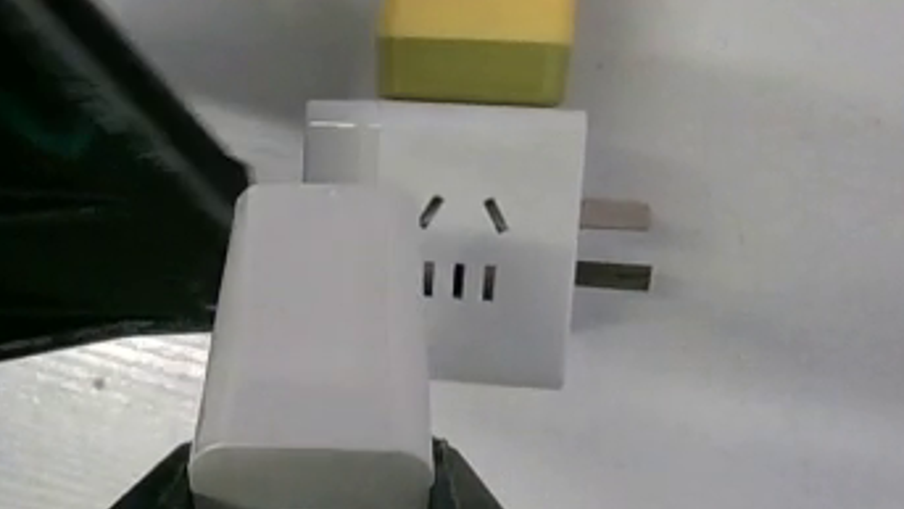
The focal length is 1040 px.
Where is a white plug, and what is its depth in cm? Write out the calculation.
Pixel: (312, 449)
Endpoints: (196, 443), (428, 443)
Size in the image = 428 - 196 = 232 px
Physical size ≈ 2.7 cm
Distance = focal length * physical size / size in the image = 1040 * 2.7 / 232 = 12.1 cm
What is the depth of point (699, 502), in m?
0.281
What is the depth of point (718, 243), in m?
0.266
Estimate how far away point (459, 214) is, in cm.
21.4
